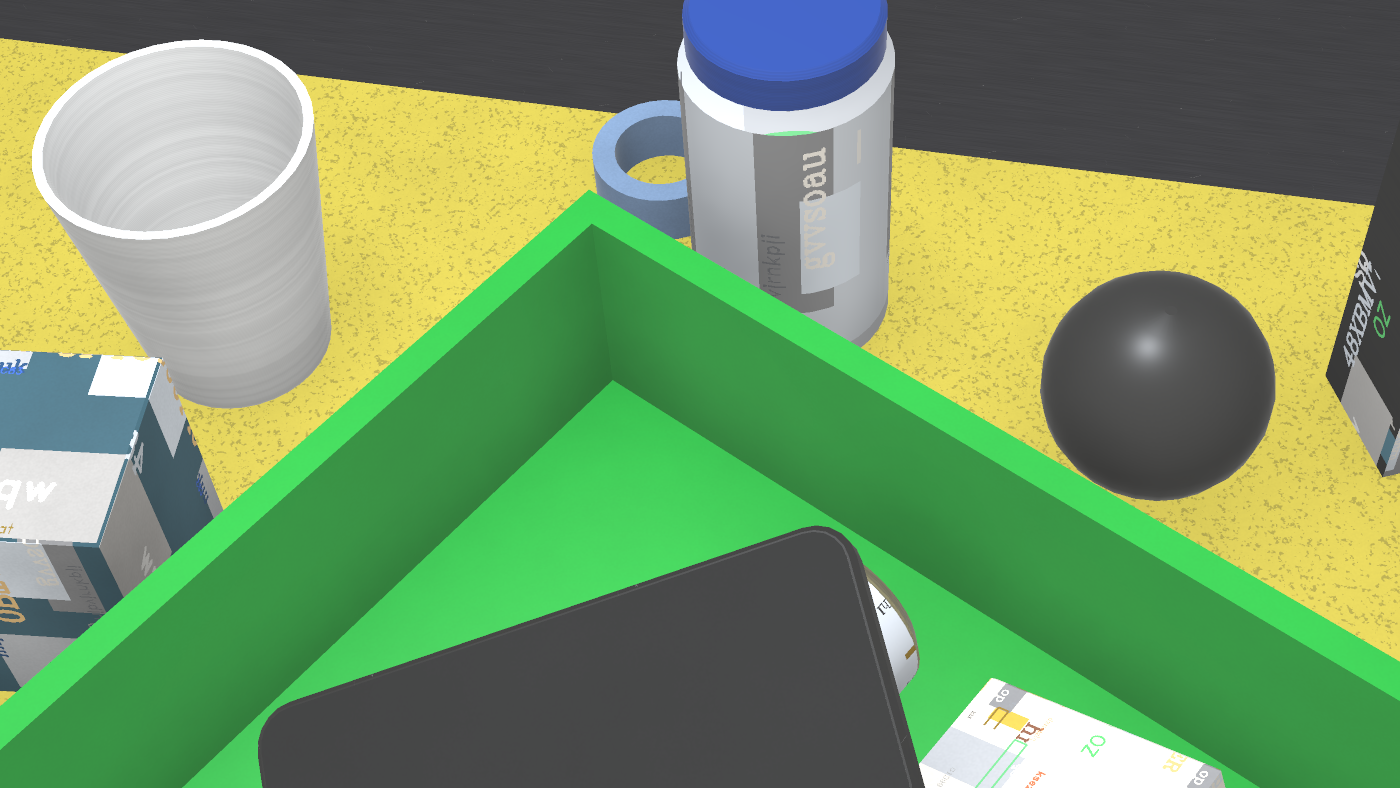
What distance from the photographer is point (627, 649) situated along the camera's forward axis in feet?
1.60

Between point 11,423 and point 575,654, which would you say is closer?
point 575,654

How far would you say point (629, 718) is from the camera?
48.1cm

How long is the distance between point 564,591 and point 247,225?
5.46 inches

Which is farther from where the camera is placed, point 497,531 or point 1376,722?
point 497,531

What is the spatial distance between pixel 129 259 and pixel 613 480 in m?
0.15

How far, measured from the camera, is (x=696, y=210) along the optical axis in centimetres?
62.3

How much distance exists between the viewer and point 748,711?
47.2cm

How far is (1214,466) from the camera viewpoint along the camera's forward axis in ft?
1.93

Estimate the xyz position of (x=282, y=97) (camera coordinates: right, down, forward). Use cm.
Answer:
(-12.6, -8.9, 63.2)

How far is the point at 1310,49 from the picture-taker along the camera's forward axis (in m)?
1.84

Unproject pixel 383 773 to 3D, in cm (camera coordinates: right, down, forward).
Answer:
(-7.5, 9.0, 49.6)

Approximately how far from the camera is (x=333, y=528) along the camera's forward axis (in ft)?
1.89

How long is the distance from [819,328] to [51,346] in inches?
10.54

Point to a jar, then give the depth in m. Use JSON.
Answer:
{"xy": [792, 150], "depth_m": 0.579}

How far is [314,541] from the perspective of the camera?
22.45 inches

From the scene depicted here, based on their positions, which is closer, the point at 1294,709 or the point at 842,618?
the point at 842,618

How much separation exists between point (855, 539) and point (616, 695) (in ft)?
0.50
